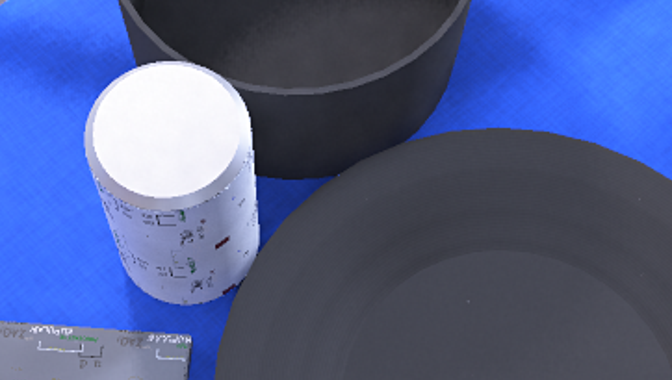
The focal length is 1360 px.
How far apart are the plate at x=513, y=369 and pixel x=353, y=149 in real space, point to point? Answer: The plate at x=513, y=369 and pixel x=353, y=149 sit about 12.5 centimetres from each other.
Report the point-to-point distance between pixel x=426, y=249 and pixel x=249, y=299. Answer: distance from pixel x=426, y=249 to pixel x=249, y=299 is roughly 8.8 centimetres
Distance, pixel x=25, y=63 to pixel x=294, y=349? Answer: Measured in 3D, the distance from pixel x=25, y=63 to pixel x=294, y=349 is 20.4 centimetres.
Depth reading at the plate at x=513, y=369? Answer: The estimated depth of the plate at x=513, y=369 from the camera is 62.0 centimetres.
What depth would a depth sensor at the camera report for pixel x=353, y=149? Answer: Relative to the camera, pixel x=353, y=149 sits at a depth of 63.7 centimetres.
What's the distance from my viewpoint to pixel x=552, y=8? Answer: The camera is separated from pixel x=552, y=8 by 70.1 centimetres.
